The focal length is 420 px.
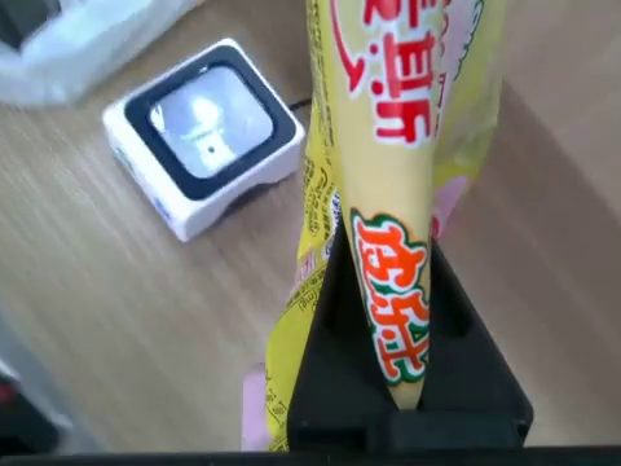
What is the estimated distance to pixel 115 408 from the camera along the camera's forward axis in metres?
0.287

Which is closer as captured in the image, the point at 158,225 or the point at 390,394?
the point at 390,394

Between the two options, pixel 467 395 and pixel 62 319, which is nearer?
pixel 467 395

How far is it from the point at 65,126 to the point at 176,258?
131mm

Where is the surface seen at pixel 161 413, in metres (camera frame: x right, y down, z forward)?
(-0.100, 0.122, 0.292)

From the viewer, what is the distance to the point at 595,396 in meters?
0.361

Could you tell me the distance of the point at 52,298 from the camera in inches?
11.69

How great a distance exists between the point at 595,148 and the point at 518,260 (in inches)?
4.96

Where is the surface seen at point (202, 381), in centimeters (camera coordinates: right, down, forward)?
(-7.5, 10.4, 30.2)

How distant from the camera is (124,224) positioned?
31.9 cm

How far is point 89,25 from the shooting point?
297 millimetres

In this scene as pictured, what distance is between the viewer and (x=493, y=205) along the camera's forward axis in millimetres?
391

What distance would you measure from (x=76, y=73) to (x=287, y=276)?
214 millimetres

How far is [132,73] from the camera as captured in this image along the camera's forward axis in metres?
0.350

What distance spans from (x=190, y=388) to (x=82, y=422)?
6.8cm

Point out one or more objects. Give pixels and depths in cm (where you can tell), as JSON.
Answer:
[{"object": "packet", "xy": [395, 154]}, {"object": "scanner", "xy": [207, 136], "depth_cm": 28.6}]

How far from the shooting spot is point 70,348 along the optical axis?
29.1 centimetres

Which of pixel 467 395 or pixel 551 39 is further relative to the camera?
pixel 551 39
